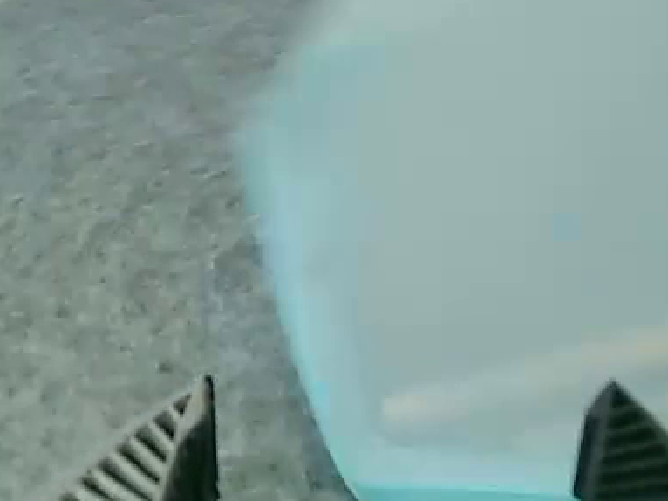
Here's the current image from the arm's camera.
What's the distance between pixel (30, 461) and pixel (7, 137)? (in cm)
15.2
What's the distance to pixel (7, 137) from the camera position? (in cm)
32.3
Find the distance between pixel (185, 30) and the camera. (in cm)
36.3
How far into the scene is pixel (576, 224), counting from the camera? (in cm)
21.1
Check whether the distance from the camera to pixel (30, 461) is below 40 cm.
yep
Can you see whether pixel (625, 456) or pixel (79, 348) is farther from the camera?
pixel (79, 348)
